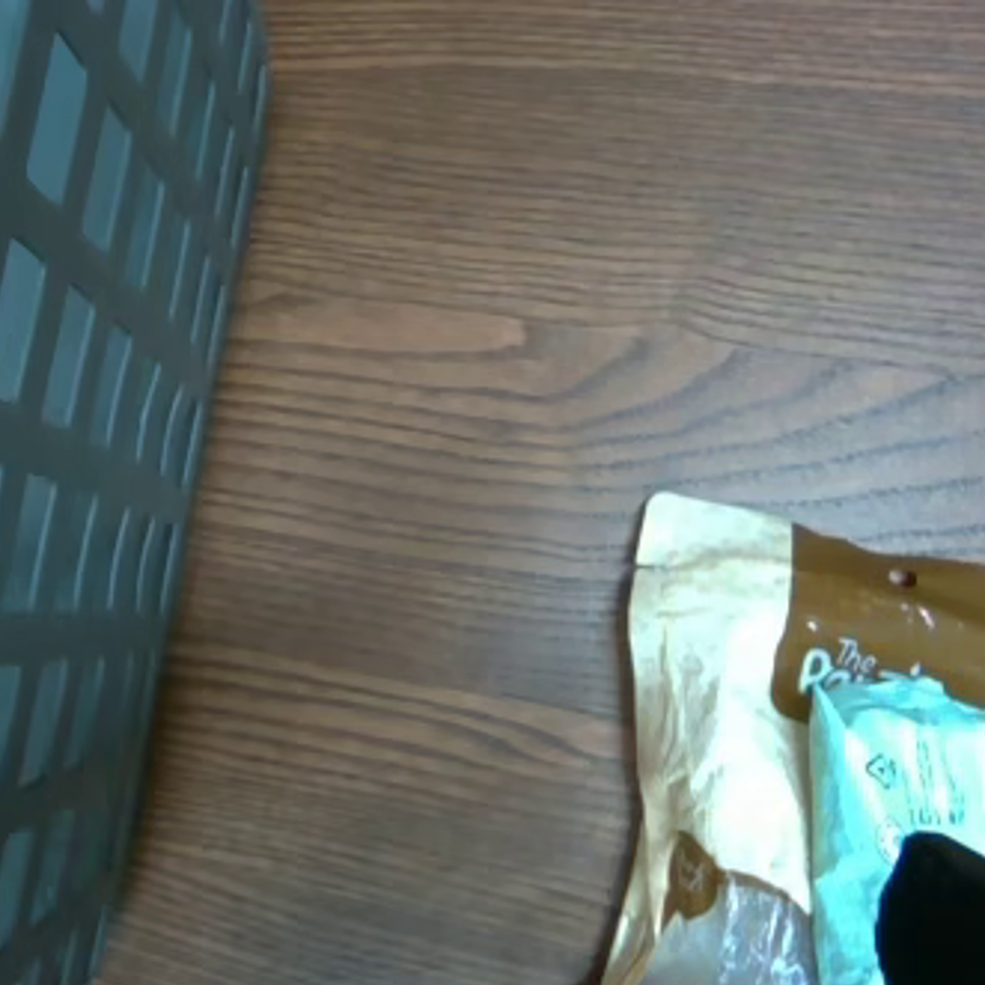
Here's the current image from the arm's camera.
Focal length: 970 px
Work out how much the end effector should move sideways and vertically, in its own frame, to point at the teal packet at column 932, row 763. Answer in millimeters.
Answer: It's 138 mm to the right and 88 mm down.
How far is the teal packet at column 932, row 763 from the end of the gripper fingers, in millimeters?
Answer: It measures 206 mm.
